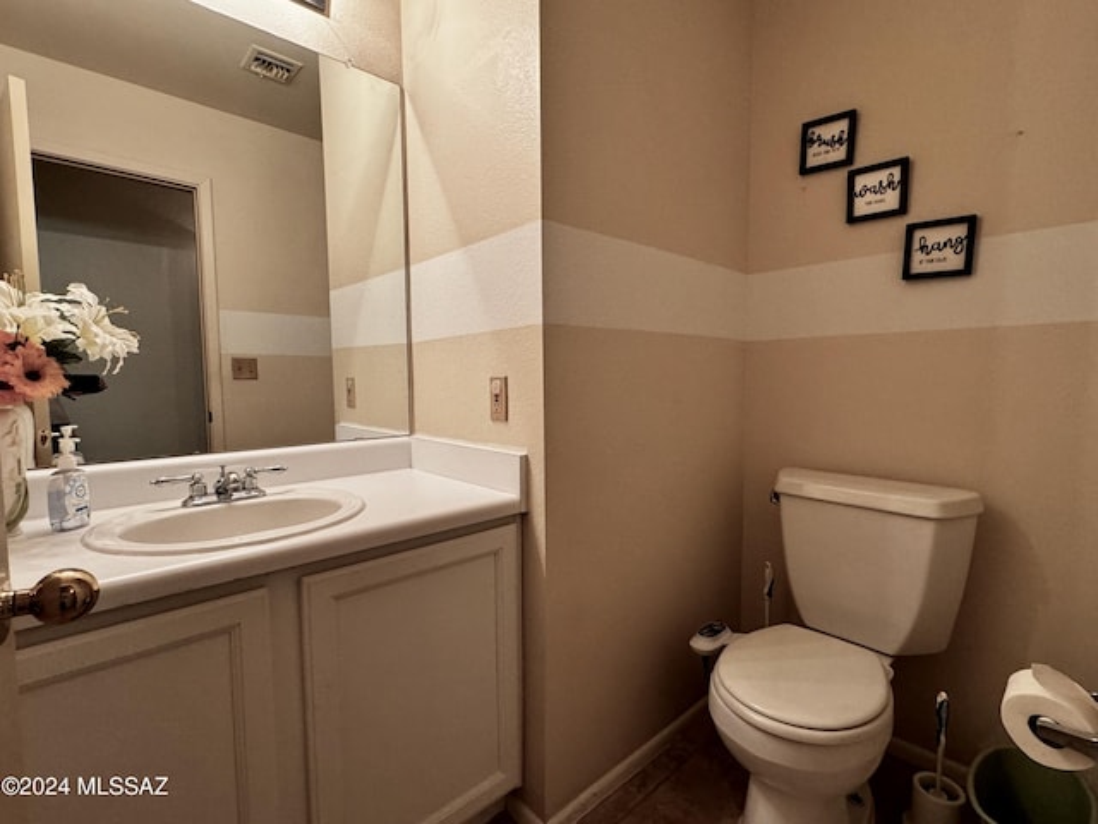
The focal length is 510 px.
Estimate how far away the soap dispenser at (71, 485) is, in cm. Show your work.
Edges: (69, 425), (69, 531)
Physical size across the line of sight ≈ 20.6 cm
Size in pixels = 531 - 425 = 106 px
Distance = focal length · physical size / size in pixels = 510 · 20.6 / 106 = 99.1 cm
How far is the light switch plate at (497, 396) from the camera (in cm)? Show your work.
Edges: (498, 376), (499, 423)
Physical size across the line of sight ≈ 11.5 cm
Size in pixels = √((499 - 498)² + (423 - 376)²) = 47 px
Distance = focal length · physical size / size in pixels = 510 · 11.5 / 47 = 124.8 cm
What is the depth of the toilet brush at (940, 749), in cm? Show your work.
Edges: (942, 690), (940, 795)
Physical size across the line of sight ≈ 23.7 cm
Size in pixels = √((942 - 940)² + (795 - 690)²) = 105 px
Distance = focal length · physical size / size in pixels = 510 · 23.7 / 105 = 115.1 cm
